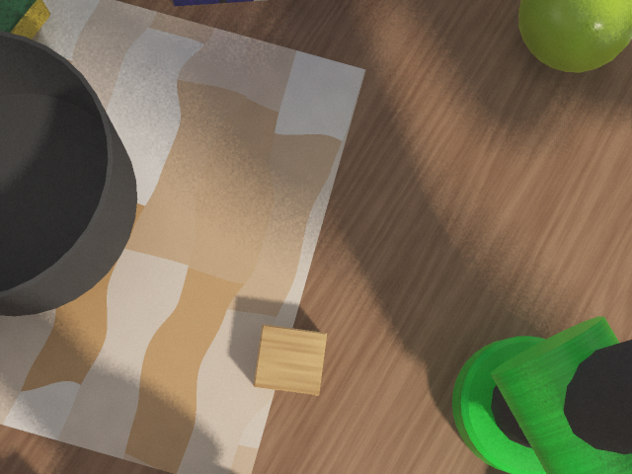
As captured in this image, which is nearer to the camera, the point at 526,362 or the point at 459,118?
the point at 526,362

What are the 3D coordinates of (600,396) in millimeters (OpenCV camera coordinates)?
(134, 75, 369)

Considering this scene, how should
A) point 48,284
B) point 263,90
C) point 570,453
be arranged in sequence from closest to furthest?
point 570,453 → point 48,284 → point 263,90

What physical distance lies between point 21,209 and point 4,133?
58 millimetres

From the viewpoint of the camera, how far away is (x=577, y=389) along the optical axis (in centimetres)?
38.7

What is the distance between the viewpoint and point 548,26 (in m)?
0.540

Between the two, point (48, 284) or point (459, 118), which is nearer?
point (48, 284)

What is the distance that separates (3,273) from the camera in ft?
1.787

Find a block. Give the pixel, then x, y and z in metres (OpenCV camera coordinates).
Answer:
(290, 359), at (-0.016, 0.080, 0.513)

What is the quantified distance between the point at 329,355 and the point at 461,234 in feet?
0.425

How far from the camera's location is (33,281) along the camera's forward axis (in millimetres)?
454

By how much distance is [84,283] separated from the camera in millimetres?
526

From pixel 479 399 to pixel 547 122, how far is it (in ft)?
0.712

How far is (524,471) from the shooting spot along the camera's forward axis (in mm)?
504

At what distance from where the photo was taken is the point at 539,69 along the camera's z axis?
23.50 inches

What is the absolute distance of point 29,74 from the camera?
538mm

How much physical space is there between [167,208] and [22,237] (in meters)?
0.102

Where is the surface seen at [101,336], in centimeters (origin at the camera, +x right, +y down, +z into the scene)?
(-14.9, 6.9, 54.3)
